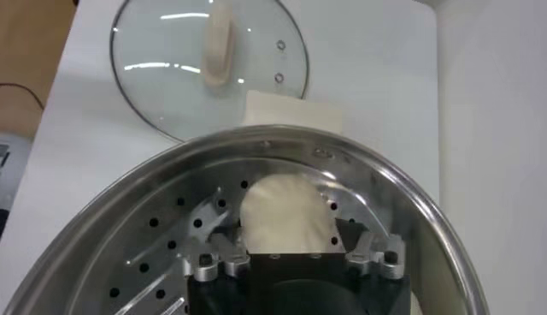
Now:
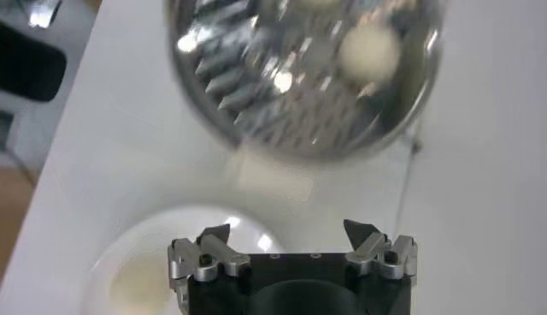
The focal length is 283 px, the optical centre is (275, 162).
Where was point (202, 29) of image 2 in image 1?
out of view
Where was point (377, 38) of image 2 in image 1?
hidden
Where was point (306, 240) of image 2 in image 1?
out of view
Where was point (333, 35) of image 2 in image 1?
hidden
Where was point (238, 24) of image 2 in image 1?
out of view
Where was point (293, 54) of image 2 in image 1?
out of view
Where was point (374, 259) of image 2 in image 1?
on the gripper
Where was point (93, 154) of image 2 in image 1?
out of view
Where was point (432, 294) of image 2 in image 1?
out of view
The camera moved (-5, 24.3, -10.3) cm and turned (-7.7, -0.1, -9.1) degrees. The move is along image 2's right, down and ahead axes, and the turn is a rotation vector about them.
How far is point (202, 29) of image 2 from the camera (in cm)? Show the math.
In image 1: out of view, so can't triangulate
Estimated depth ~ 31.2 cm
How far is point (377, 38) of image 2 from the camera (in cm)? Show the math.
In image 1: hidden, so can't triangulate
Estimated depth ~ 33.8 cm
